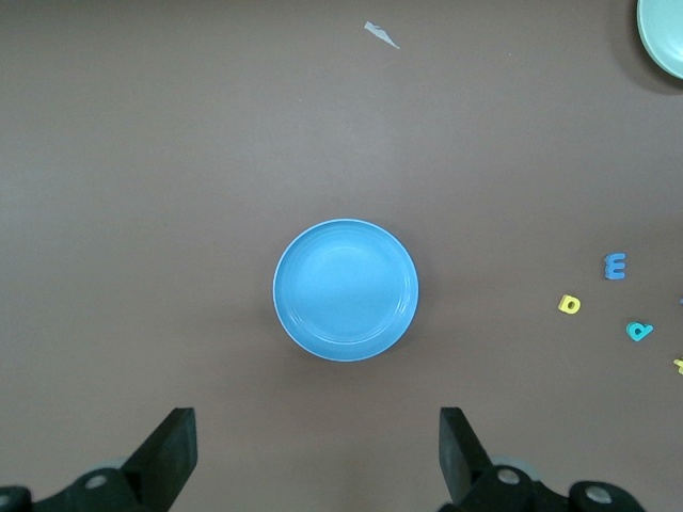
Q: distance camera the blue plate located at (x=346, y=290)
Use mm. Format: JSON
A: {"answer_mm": 582}
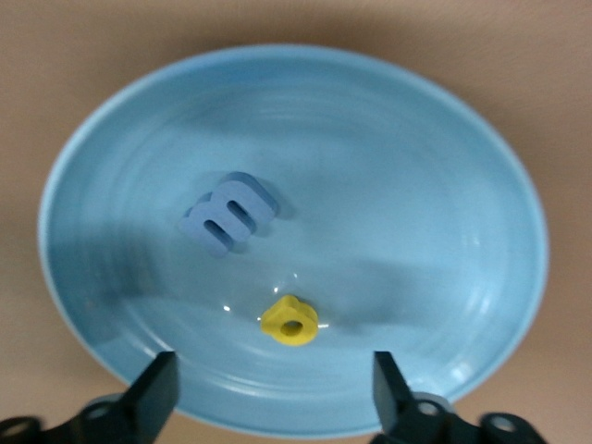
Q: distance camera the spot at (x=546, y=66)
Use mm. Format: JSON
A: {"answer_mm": 119}
